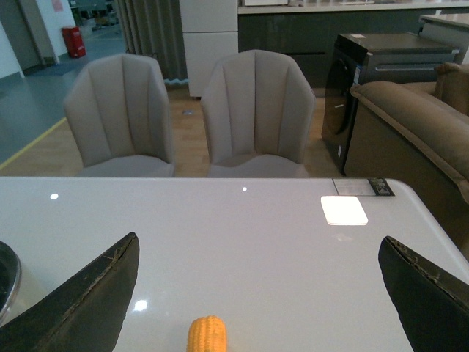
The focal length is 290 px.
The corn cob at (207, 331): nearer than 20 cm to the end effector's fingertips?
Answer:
No.
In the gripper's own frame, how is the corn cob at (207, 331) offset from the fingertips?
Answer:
4.3 cm left, 28.5 cm down and 14.8 cm forward.
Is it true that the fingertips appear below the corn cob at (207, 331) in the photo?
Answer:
No.
